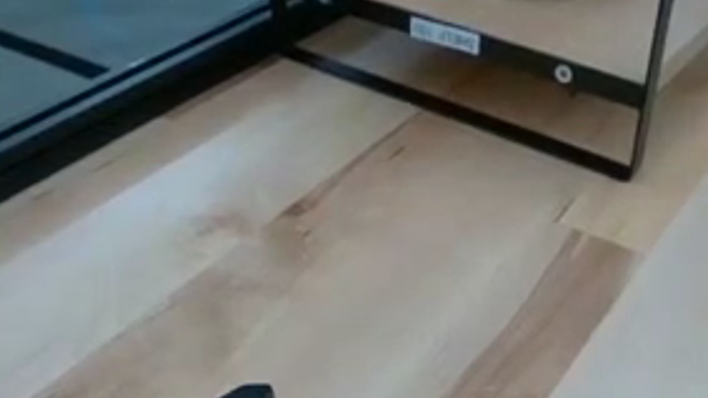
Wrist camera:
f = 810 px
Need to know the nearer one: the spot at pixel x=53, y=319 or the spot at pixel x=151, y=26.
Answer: That would be the spot at pixel x=53, y=319.
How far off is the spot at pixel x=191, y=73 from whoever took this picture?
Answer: Depth: 16.4 in.
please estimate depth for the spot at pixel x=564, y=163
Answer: About 14.3 in.
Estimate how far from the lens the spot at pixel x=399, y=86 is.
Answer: Estimated at 16.7 in.
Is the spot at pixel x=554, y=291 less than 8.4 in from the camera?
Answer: No.
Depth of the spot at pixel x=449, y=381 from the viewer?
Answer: I'd say 10.2 in.
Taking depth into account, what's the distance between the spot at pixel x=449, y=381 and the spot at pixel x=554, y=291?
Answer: Straight line: 2.4 in.
